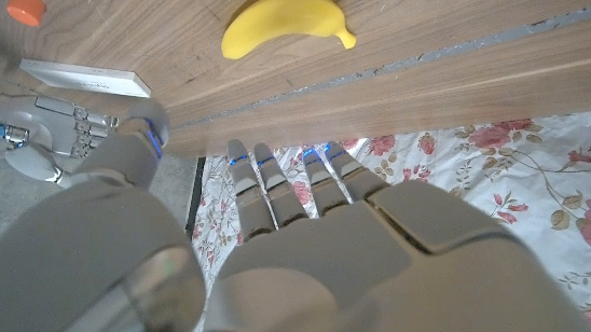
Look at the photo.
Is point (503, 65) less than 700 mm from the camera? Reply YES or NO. YES
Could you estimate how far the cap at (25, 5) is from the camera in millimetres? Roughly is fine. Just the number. 265
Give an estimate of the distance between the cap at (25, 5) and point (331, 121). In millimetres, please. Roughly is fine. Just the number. 477
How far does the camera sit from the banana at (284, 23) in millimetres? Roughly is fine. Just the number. 246
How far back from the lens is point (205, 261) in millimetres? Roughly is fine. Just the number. 883
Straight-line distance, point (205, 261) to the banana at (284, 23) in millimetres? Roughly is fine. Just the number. 847
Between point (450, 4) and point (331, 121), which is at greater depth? point (331, 121)
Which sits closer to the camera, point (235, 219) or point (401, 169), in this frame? point (401, 169)
